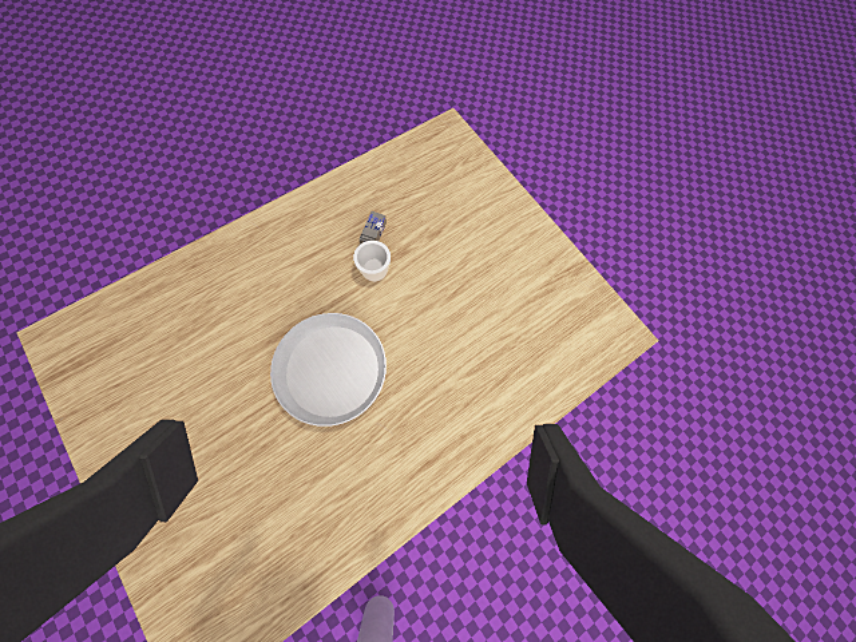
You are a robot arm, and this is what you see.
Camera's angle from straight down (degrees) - 18°
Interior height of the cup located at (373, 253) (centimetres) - 4 cm
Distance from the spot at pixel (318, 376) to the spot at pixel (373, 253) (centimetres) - 19 cm
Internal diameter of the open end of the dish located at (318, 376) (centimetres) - 14 cm
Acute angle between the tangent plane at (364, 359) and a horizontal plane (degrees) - 0°
